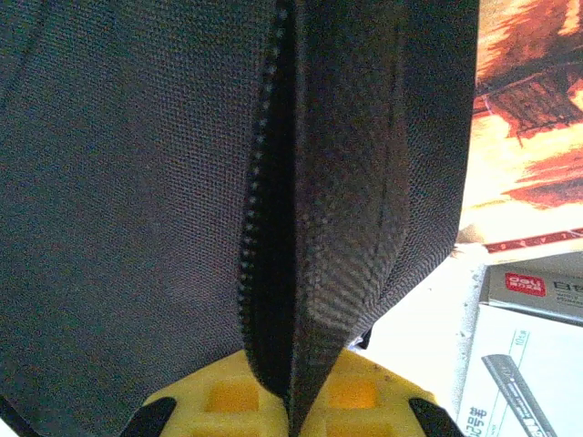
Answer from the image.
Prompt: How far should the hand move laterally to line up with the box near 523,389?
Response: To line the gripper up with the box near 523,389, it needs to move 11.5 centimeters to the right.

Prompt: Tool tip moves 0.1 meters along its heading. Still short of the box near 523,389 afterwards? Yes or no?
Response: no

